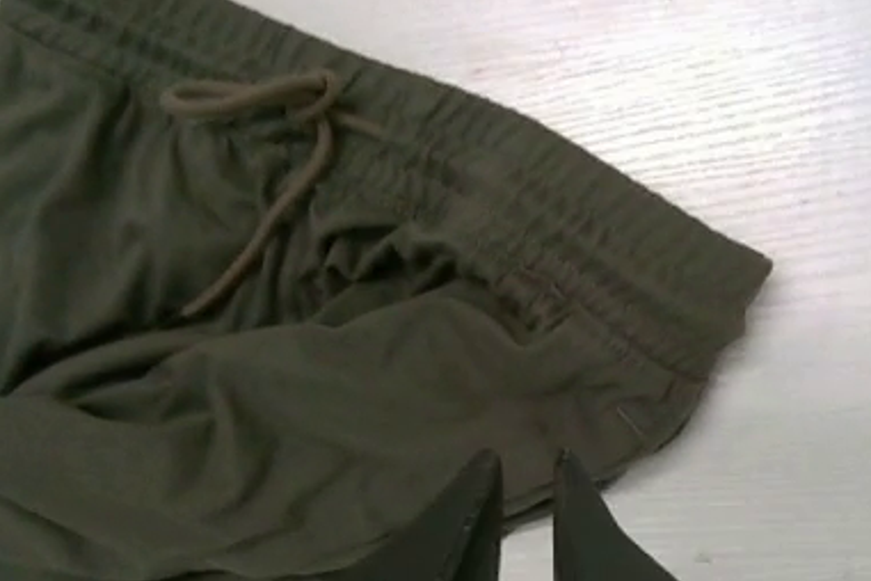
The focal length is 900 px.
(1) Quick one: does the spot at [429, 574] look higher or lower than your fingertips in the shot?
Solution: lower
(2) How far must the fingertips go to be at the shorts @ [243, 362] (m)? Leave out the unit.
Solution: 0.204
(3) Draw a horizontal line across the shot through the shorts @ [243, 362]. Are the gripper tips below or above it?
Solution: below
